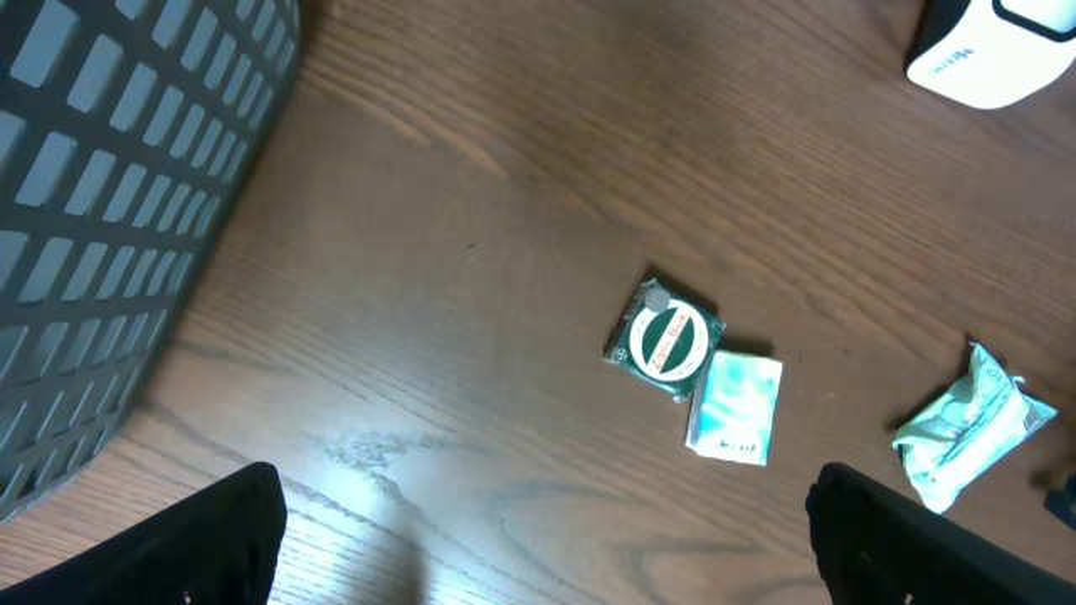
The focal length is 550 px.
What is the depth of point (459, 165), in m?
0.39
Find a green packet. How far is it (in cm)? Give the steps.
Pixel: (663, 343)
Edges: (623, 315), (705, 362)
Size in pixels = √((705 − 623)² + (362 − 315)²) = 95 px
Real size ≈ 6.6 cm
Distance from the camera = focal length × real size / size in pixels = 550 × 6.6 / 95 = 38.2 cm
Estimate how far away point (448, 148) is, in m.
0.39
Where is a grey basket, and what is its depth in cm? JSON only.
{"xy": [147, 81], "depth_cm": 21.2}
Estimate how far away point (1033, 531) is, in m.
0.43
